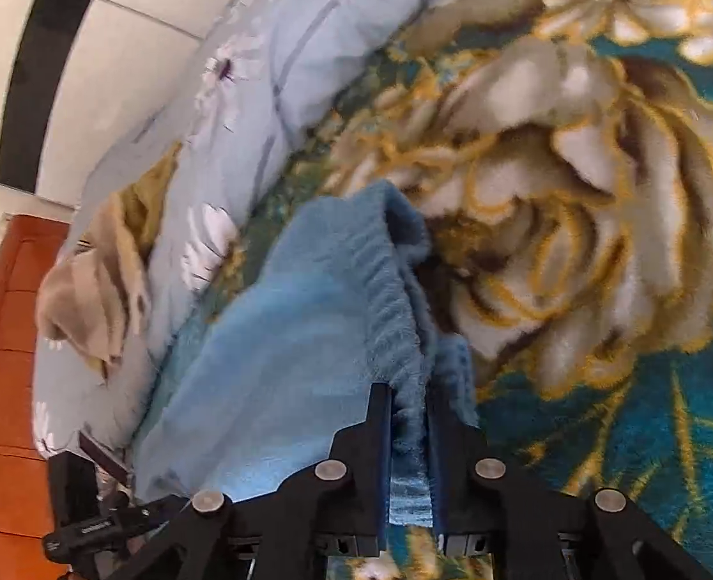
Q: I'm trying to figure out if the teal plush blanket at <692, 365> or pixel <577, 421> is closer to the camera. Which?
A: That would be the teal plush blanket at <692, 365>.
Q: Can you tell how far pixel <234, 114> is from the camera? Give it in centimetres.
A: Close to 28.5 cm.
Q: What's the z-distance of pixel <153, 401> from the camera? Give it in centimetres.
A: Roughly 51.7 cm from the viewpoint.
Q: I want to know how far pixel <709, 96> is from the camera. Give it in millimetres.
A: Depth: 81 mm.
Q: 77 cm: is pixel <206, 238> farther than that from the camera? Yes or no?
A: No
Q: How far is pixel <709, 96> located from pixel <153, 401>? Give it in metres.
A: About 0.655 m, straight-line.
